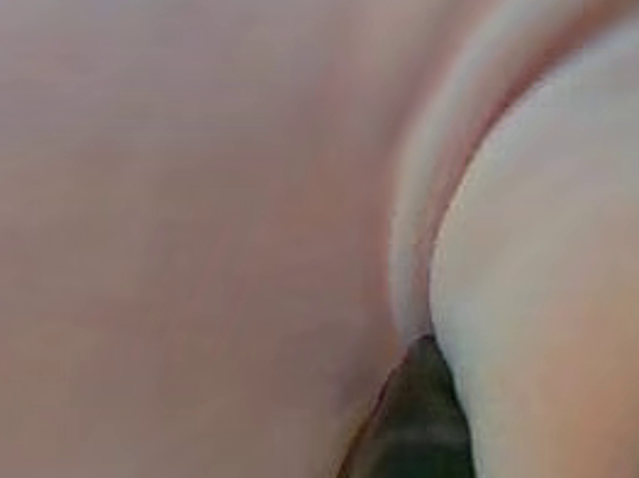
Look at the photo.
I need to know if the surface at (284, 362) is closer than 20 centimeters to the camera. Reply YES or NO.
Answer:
YES
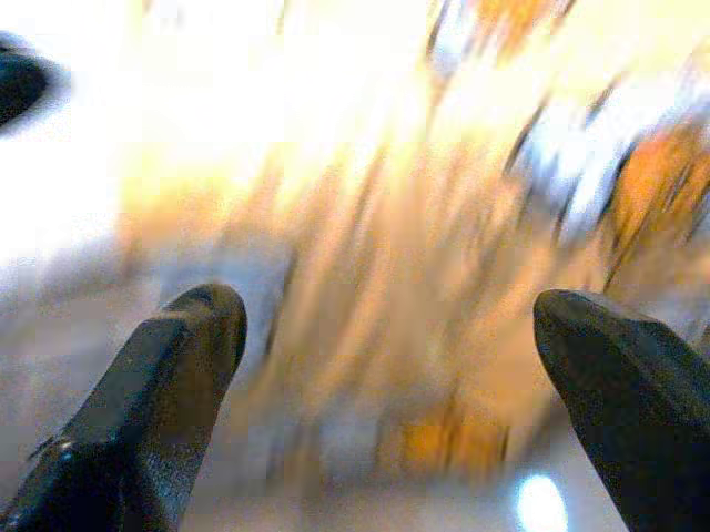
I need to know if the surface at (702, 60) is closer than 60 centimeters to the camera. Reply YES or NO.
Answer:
YES
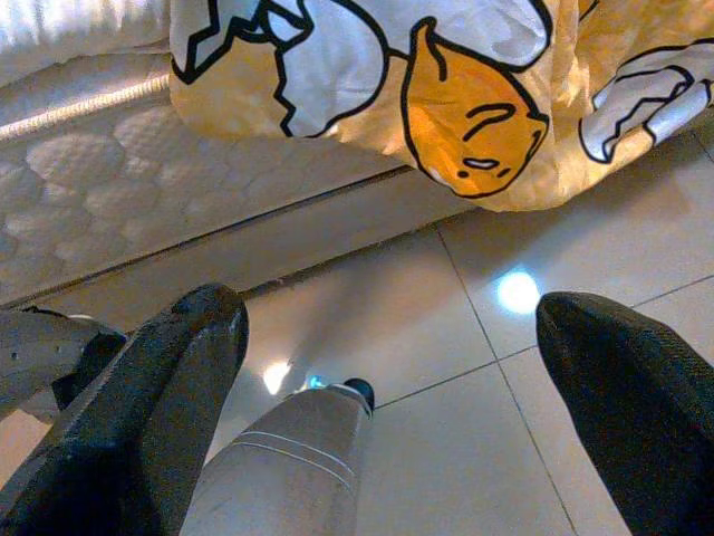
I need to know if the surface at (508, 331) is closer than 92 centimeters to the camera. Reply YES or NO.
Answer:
YES
